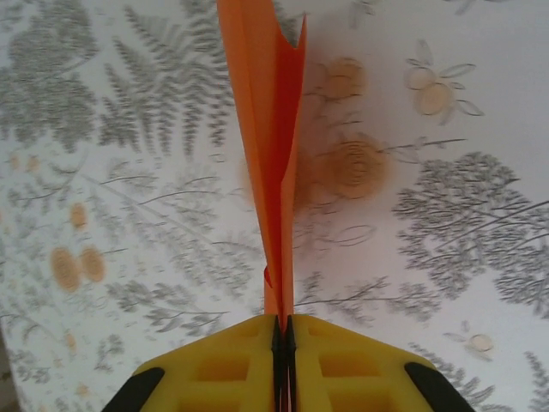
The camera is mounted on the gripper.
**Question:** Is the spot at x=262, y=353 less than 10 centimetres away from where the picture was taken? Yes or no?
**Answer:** yes

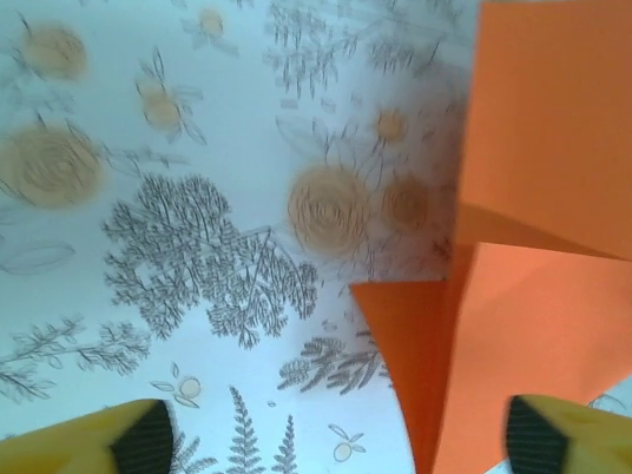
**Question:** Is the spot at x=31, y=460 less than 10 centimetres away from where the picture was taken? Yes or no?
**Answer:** yes

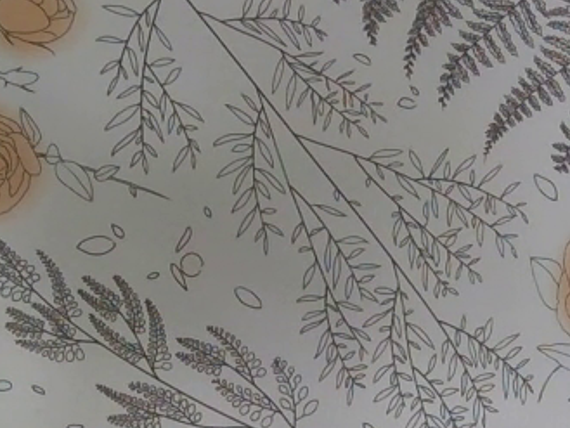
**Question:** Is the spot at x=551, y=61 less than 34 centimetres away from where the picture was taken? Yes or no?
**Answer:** yes

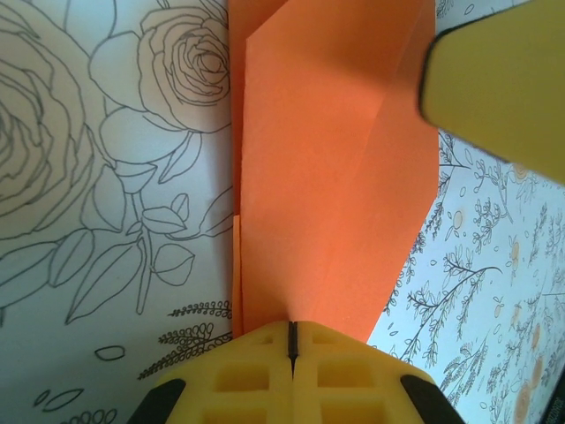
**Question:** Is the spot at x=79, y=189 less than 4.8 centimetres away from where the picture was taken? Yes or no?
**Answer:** no

